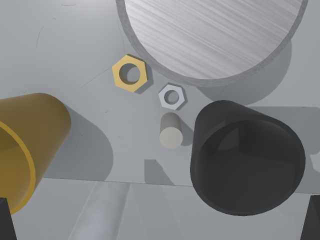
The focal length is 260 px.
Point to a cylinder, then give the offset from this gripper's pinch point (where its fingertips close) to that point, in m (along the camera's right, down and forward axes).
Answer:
(170, 131), offset (0.008, -0.028, 0.094)

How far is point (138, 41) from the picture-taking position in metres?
0.101

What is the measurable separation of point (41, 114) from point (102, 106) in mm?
57

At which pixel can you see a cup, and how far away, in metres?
(244, 159), 0.207 metres

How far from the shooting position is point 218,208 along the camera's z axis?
0.164m

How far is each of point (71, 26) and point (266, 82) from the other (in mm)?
164

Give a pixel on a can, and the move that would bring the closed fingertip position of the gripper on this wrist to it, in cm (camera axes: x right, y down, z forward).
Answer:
(209, 36), offset (1.9, -6.9, 0.5)

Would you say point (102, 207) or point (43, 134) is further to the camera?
point (102, 207)

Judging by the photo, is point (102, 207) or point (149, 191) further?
point (149, 191)

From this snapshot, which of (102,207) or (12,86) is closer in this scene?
(12,86)

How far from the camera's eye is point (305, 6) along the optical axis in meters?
0.098

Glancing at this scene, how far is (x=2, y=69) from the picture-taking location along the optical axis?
216mm

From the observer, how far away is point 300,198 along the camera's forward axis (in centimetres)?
102.6

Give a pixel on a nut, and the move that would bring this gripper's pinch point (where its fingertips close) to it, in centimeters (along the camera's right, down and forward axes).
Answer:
(171, 103), offset (1.0, -5.0, 11.9)

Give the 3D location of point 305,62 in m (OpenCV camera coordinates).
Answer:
(0.117, -0.046, 0.207)

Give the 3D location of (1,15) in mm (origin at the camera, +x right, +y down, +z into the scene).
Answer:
(-125, -82, 202)

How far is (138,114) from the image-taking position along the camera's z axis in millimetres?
225

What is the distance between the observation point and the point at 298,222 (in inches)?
41.83

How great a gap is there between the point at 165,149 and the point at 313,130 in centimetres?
13.1

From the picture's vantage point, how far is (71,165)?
0.795ft

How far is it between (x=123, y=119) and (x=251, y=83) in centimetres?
11.3
